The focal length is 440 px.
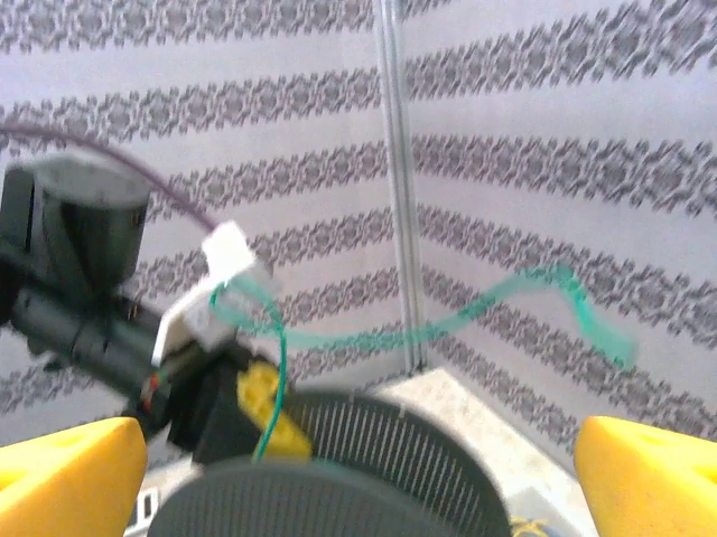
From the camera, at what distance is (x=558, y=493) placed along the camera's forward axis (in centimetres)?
65.8

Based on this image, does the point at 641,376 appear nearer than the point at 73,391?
Yes

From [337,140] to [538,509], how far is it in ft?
2.24

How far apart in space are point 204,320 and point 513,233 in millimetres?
552

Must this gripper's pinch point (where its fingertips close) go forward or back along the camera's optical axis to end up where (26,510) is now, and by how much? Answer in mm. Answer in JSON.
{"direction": "back", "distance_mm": 31}

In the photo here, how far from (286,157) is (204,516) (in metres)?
0.69

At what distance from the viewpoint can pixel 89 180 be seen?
0.26 meters

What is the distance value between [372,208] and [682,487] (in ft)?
2.83

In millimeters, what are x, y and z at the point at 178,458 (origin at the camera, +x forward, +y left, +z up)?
(881, 363, -373)

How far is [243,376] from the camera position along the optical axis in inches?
10.60

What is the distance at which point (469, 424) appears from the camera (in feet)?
2.69

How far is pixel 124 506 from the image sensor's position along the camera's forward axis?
0.09m

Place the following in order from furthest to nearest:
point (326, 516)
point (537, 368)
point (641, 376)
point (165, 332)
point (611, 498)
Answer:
point (537, 368) > point (641, 376) > point (165, 332) > point (326, 516) > point (611, 498)

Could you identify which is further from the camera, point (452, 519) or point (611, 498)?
point (452, 519)

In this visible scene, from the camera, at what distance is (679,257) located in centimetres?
45.7

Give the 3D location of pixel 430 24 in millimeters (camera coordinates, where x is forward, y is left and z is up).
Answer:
(722, -119, 412)

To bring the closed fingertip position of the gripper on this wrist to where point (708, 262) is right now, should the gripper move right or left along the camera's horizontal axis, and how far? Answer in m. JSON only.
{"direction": "right", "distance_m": 0.346}

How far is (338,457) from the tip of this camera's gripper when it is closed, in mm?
189

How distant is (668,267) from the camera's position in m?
0.47

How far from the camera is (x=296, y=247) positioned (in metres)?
0.87

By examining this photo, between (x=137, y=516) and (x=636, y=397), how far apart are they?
753mm

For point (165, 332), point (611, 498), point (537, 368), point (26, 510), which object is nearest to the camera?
point (26, 510)

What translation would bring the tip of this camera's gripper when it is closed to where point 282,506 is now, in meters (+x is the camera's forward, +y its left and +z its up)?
(0.102, 0.034, -0.069)

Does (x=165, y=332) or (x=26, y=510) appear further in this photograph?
(x=165, y=332)

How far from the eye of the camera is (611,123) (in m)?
0.49

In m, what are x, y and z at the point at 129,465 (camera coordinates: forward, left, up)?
(0.088, 0.046, -0.039)

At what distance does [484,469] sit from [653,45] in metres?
0.44
